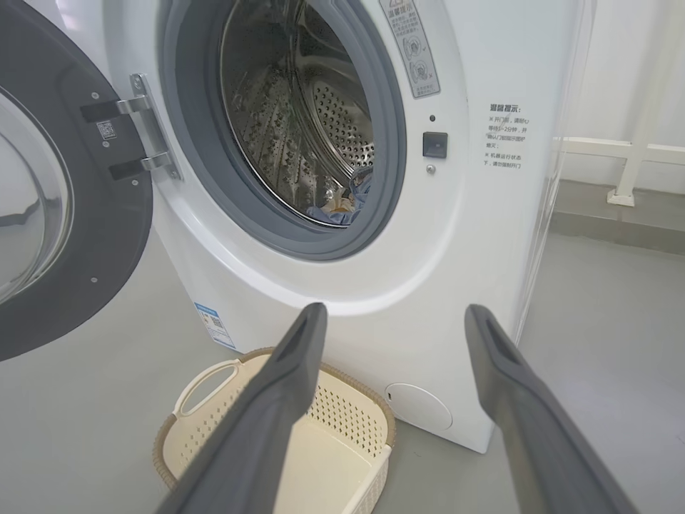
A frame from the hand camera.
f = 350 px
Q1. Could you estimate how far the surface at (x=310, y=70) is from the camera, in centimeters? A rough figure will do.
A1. Depth: 65 centimeters.

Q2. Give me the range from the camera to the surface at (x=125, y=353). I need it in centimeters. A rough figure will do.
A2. It's 79 centimeters away.

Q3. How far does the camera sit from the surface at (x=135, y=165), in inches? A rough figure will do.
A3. 19 inches.

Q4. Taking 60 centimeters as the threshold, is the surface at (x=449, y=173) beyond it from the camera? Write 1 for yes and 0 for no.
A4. 0

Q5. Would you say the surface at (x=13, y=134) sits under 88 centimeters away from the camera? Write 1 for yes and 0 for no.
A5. 1

